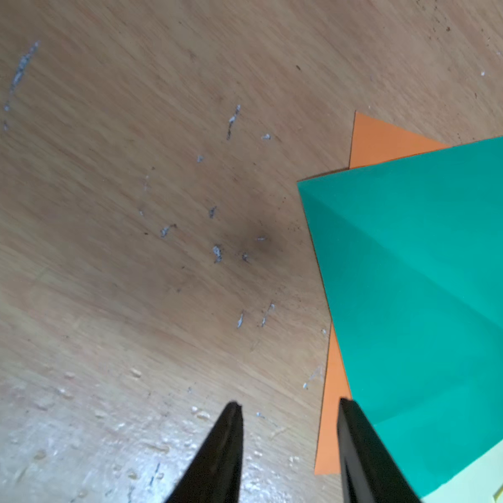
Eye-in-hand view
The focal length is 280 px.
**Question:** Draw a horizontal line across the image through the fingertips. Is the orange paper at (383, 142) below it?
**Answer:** no

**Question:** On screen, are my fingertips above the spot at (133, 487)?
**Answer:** yes

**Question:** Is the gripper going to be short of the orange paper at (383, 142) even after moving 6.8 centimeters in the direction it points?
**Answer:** yes

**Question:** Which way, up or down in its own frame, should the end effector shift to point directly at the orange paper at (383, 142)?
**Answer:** up

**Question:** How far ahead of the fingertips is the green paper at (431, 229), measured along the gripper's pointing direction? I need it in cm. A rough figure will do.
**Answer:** 11 centimeters

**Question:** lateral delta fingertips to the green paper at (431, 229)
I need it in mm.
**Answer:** right: 93 millimeters

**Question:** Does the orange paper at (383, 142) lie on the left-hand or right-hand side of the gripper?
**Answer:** right

